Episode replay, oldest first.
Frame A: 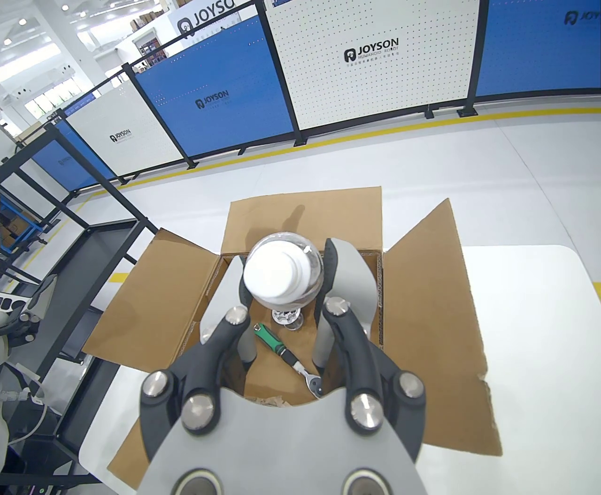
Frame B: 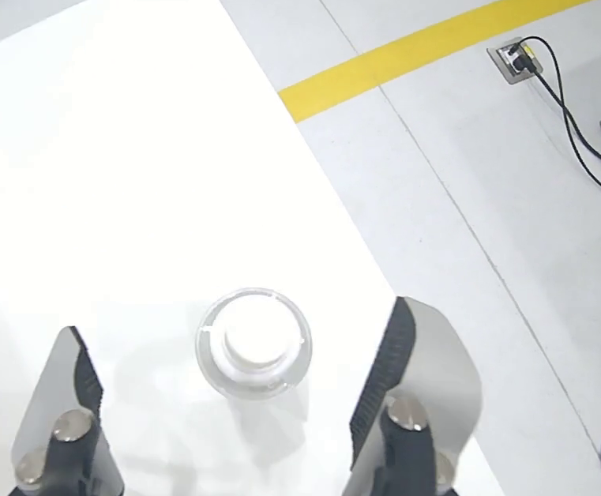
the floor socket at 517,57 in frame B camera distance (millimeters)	1120
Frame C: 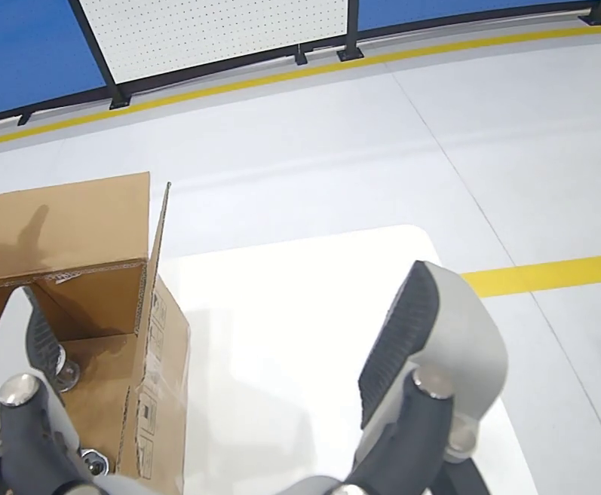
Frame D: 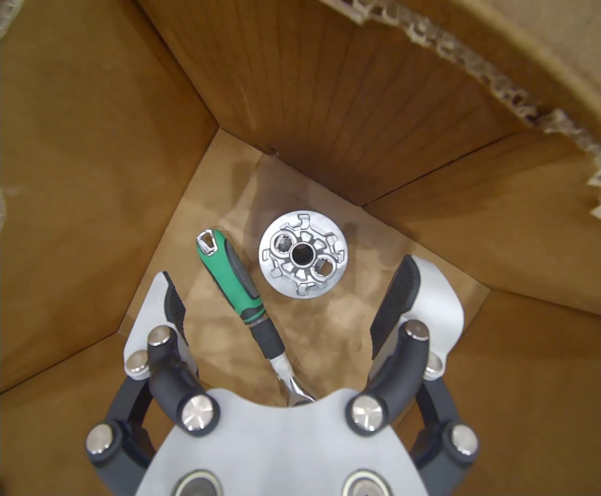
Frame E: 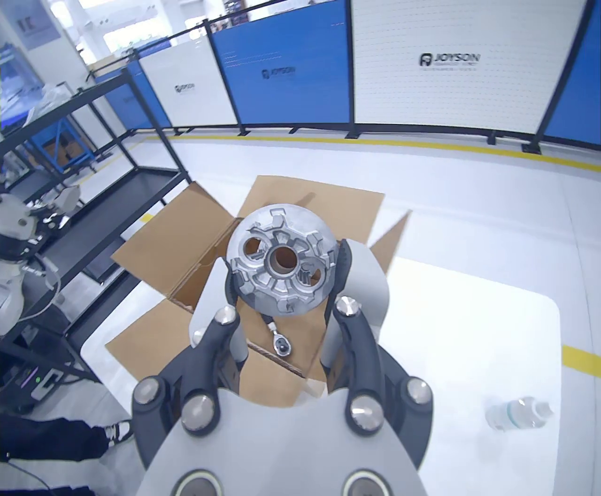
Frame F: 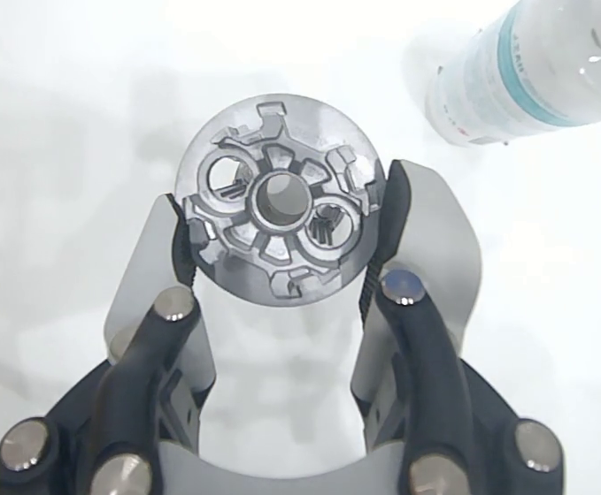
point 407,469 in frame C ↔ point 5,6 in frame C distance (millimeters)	2705
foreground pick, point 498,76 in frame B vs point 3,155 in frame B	point 3,155 in frame B
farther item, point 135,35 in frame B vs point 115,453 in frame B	point 135,35 in frame B
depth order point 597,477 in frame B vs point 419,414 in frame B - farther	point 597,477 in frame B
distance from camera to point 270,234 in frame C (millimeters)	1433
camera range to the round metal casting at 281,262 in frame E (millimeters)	122
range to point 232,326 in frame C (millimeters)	503
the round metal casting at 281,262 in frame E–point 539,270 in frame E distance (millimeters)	1581
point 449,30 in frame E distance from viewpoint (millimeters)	1417
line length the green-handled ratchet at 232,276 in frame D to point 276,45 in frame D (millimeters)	149
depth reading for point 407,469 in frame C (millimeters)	70
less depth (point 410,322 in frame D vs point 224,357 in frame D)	point 410,322 in frame D
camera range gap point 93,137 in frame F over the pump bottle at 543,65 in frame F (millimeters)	87
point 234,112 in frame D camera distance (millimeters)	149
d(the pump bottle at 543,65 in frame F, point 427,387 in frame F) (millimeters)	78
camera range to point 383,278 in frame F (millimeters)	88
